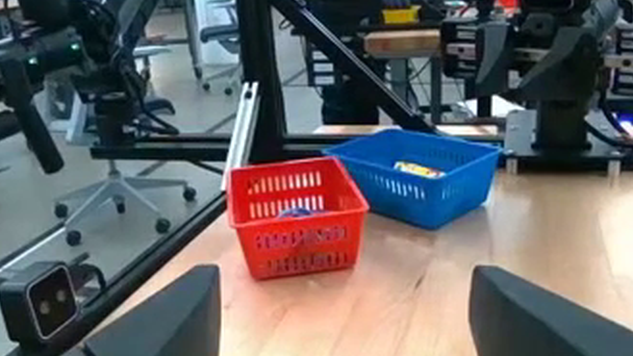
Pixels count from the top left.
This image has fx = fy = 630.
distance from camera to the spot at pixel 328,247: 51.1 centimetres
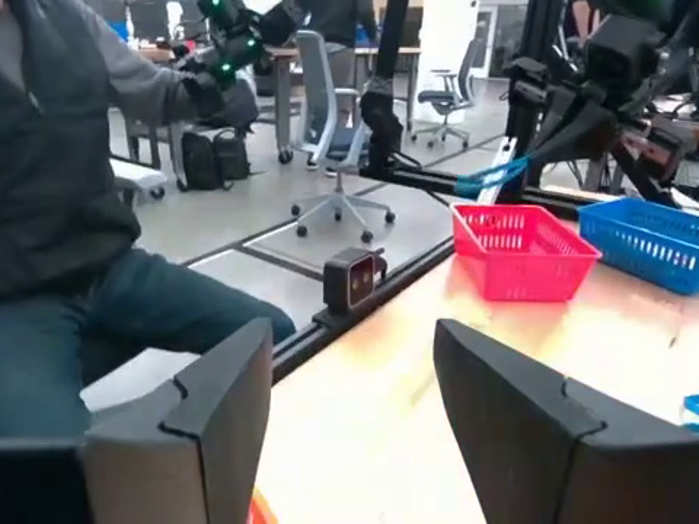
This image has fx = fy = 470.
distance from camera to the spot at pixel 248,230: 288.5 centimetres
